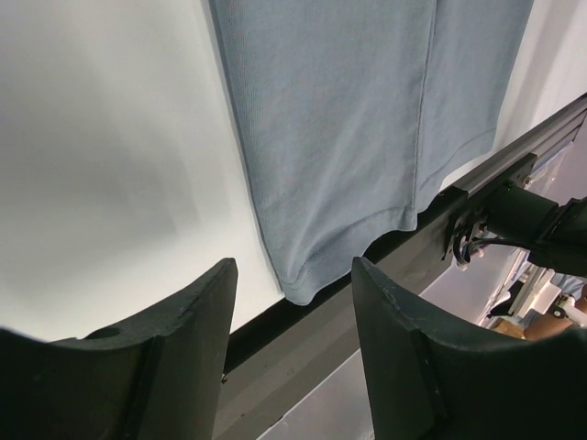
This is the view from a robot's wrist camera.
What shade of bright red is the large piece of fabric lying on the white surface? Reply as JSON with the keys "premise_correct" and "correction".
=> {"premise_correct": false, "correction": "The fabric is not red; it is a muted blue-grey."}
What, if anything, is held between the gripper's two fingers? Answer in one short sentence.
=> The gripper is open and isn't holding anything.
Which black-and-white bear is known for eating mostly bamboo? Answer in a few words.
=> The giant panda
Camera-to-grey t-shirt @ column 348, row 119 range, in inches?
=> 7.5 inches
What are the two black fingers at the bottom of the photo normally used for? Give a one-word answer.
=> Grasping
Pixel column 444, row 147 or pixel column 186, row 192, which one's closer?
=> Pixel column 186, row 192
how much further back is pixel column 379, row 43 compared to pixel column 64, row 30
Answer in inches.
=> 3.2 inches
